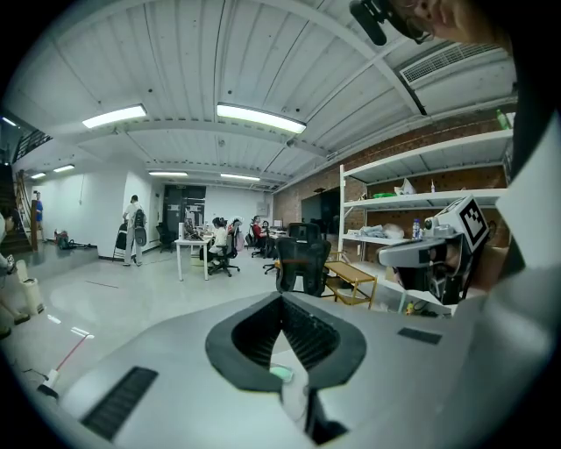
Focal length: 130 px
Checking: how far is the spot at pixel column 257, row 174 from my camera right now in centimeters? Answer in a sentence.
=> The spot at pixel column 257, row 174 has a depth from the camera of 409 cm.
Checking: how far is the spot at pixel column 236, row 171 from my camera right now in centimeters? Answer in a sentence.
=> Seen from the camera, the spot at pixel column 236, row 171 lies at a depth of 384 cm.
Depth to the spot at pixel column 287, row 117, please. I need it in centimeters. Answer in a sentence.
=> The z-distance from the camera to the spot at pixel column 287, row 117 is 143 cm.
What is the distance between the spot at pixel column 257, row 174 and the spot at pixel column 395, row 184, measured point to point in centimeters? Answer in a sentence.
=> distance from the spot at pixel column 257, row 174 to the spot at pixel column 395, row 184 is roughly 369 cm
